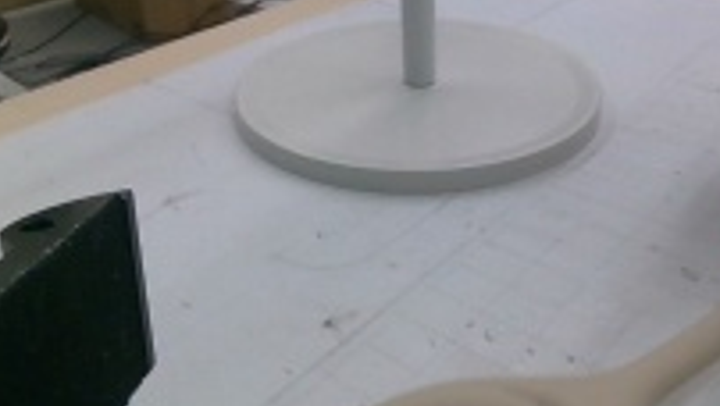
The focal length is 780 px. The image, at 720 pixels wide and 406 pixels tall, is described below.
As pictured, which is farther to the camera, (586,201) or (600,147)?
(600,147)

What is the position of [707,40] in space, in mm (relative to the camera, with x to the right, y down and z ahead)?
(245, -114, 520)

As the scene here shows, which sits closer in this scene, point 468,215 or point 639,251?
point 639,251

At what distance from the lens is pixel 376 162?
37.4 cm

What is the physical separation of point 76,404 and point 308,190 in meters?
0.296

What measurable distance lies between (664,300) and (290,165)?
0.190 metres

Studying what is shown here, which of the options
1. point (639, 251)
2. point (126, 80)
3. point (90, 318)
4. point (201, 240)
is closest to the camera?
point (90, 318)

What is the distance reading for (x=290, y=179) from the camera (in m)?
0.385

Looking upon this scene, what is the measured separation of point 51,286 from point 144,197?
12.20 inches

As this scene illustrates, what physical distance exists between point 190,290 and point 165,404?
6.0cm

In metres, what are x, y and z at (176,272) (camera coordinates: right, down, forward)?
(-0.074, 0.028, 0.327)

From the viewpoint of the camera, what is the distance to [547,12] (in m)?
0.580

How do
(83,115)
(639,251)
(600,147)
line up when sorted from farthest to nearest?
1. (83,115)
2. (600,147)
3. (639,251)

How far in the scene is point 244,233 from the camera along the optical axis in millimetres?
348

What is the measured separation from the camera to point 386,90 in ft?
1.450

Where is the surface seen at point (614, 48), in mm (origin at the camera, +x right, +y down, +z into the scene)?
(176, -107, 516)

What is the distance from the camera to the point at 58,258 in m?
0.079

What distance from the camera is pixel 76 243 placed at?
83 mm

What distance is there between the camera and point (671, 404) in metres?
0.250

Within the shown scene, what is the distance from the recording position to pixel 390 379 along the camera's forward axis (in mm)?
270

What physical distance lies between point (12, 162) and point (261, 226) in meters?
0.150

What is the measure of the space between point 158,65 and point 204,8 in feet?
6.324

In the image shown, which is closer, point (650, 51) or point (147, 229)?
point (147, 229)
